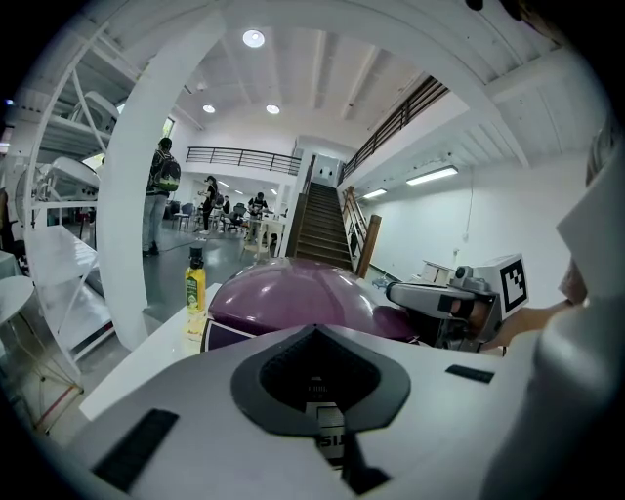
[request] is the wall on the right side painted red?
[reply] No, the wall on the right is white.
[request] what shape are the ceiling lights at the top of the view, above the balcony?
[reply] Round
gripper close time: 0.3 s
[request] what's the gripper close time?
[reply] The gripper close time is 0.3 s.
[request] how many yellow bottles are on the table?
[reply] There is one yellow bottle on the table.
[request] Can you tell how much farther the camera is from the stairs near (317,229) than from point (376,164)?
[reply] Approx. 0.91 metres.
